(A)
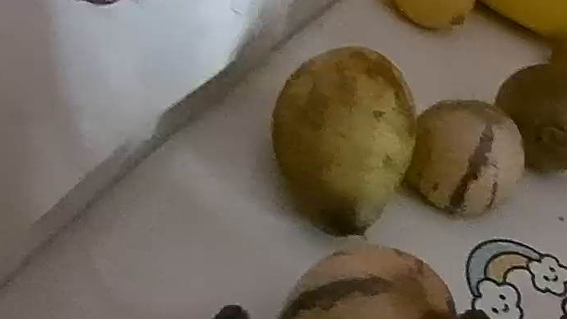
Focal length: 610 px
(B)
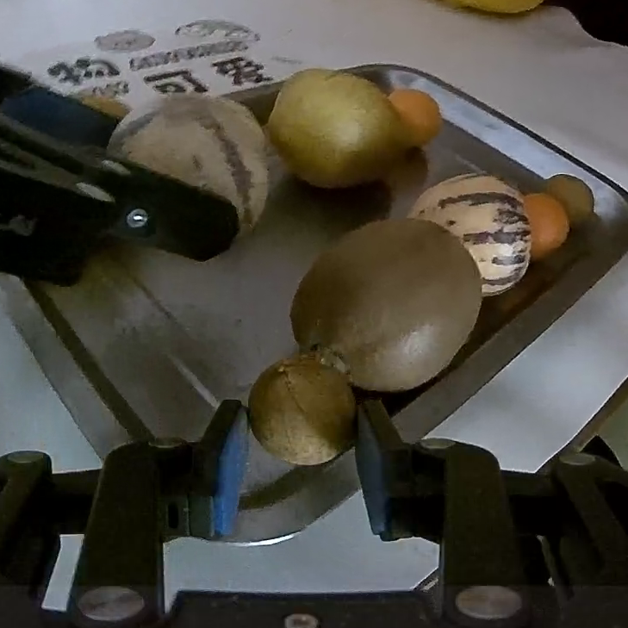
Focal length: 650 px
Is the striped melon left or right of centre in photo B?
Left

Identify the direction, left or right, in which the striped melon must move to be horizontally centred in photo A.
Left

